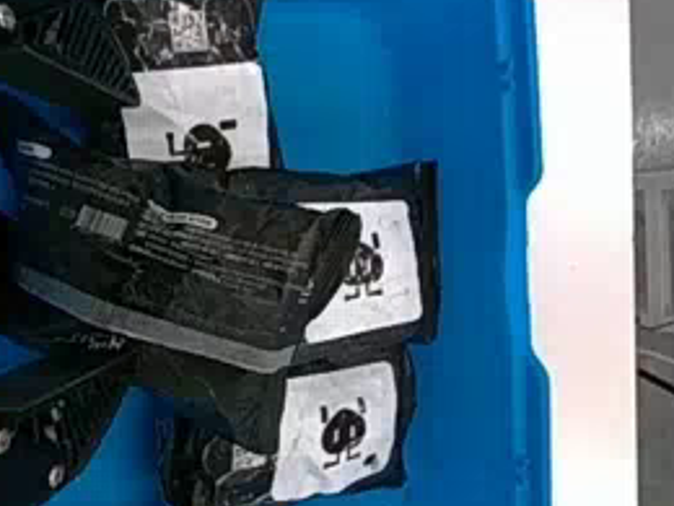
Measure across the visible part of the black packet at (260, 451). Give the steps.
True size ~ 12.3 cm
Edge pixels: (161, 479), (413, 409)
Size in pixels = sqrt((413 - 161)**2 + (479 - 409)**2) = 262 px
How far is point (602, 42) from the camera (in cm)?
38.2
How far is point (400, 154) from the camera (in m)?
0.295
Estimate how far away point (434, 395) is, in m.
0.294
